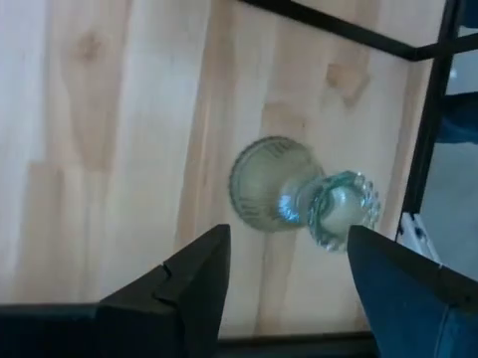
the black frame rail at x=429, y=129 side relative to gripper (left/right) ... right
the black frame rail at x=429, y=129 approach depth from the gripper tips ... 17.6 cm
